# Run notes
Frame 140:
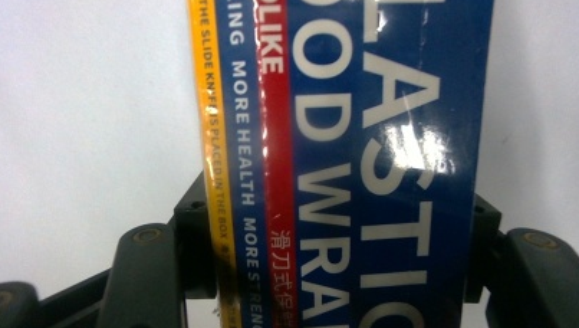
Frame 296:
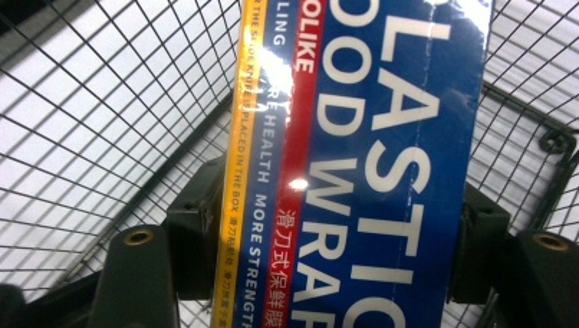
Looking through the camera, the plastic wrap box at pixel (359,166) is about 5.6 cm away.
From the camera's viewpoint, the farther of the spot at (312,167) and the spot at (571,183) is the spot at (571,183).
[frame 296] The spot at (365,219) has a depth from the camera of 5.7 cm.
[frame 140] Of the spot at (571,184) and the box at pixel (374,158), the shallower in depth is the box at pixel (374,158).
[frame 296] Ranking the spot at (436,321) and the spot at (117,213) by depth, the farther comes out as the spot at (117,213).
